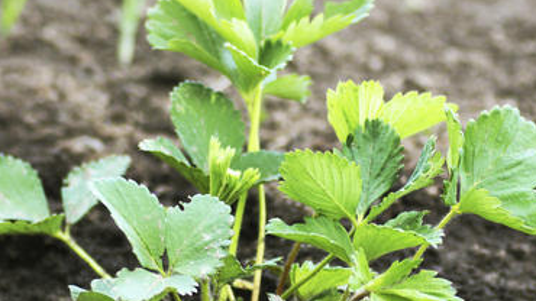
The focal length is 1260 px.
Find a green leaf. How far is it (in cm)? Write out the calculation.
Location: (507, 172)
Endpoints: (486, 112), (530, 233)
Size in pixels = √((530 - 486)² + (233 - 112)²) = 129 px
Physical size ≈ 5.1 cm
Distance from the camera = focal length · physical size / size in pixels = 1260 · 5.1 / 129 = 49.8 cm
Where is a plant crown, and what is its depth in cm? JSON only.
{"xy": [322, 181], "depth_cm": 48.6}
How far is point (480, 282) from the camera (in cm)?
61.0
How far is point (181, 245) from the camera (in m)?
0.493
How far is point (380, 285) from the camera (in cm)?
47.4
